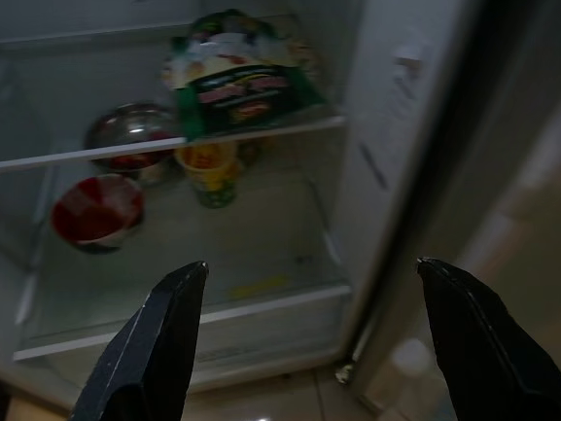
does the camera sit more than 9.4 inches from the yellow cup at pixel column 207, row 171 -> yes
How far off is pixel column 375, row 363 from whoever took this picture? Report lengths in inches. -> The camera is 21.9 inches from pixel column 375, row 363.
I need to know which is nearer the camera, pixel column 162, row 349 or the red-and-white bowl at pixel column 98, row 211. -> Closer: pixel column 162, row 349
I'd like the distance from the camera to pixel column 447, row 256. Report lengths in inches. -> Roughly 12.2 inches.
whats closer to the camera pixel column 23, row 365 or pixel column 329, row 411 -> Pixel column 23, row 365 sits closer.
how far away is pixel column 529, row 12 from the camera in this shot
Report lengths in inches. -> Close to 7.6 inches.
